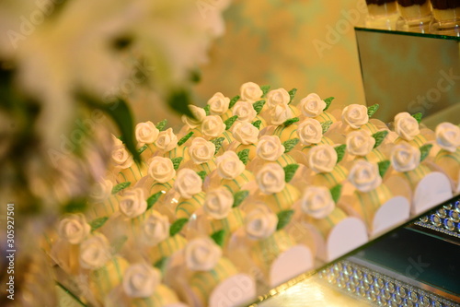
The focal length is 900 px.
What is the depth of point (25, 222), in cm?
36.7
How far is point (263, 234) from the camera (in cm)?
47.6
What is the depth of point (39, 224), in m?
0.367
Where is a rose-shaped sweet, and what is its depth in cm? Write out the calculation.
Position in the image: (201, 254)
Opposite edges: (185, 260), (220, 248)
Apparent size = sqrt((220 - 185)**2 + (260 - 248)**2) = 37 px
Actual size ~ 1.9 cm
Depth = focal length * actual size / apparent size = 900 * 1.9 / 37 = 46.2 cm
